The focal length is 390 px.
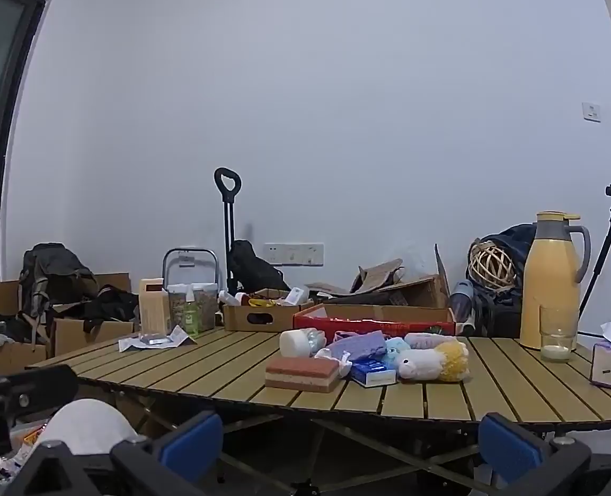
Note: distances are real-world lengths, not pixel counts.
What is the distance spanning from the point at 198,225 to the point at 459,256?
1136 millimetres

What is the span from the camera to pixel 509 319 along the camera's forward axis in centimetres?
105.7

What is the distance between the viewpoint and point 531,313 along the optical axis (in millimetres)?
758

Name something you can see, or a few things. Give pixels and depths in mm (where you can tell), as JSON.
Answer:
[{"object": "orange sponge block", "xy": [302, 373], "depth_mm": 554}, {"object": "small blue pack", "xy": [373, 372], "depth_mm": 552}, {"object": "white roll", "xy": [298, 342], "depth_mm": 680}, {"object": "purple cloth", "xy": [356, 346], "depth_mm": 652}, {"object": "red cardboard box", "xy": [375, 315]}]

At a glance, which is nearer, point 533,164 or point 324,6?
point 533,164

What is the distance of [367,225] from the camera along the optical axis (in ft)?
5.154

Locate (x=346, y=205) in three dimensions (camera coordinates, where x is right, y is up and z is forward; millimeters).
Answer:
(162, 174, 1596)

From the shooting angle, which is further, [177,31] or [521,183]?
[177,31]

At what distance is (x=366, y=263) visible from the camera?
1.565m

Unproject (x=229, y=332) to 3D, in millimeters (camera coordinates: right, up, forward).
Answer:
(-205, -217, 1018)

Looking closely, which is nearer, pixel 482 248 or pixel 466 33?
pixel 482 248

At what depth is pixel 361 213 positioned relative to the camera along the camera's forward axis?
62.17 inches

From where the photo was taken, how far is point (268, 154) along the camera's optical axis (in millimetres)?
1691

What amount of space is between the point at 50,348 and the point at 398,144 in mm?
1584

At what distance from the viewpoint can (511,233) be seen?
1288 mm

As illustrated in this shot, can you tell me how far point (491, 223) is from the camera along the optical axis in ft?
4.718

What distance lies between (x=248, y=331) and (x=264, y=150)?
3.068ft

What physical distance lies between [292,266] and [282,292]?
1.070 ft
